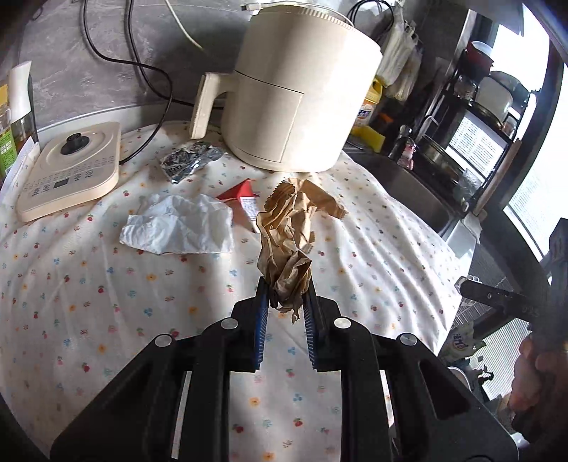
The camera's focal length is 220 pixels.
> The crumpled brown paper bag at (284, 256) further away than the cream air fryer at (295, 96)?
no
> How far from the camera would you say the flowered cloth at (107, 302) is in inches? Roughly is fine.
Depth: 5 in.
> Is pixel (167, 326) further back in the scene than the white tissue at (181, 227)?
no
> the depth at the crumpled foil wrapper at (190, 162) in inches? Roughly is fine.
Approximately 10 in.
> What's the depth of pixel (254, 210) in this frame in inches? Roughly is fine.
Looks like 9 in.
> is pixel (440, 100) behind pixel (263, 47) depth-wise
yes
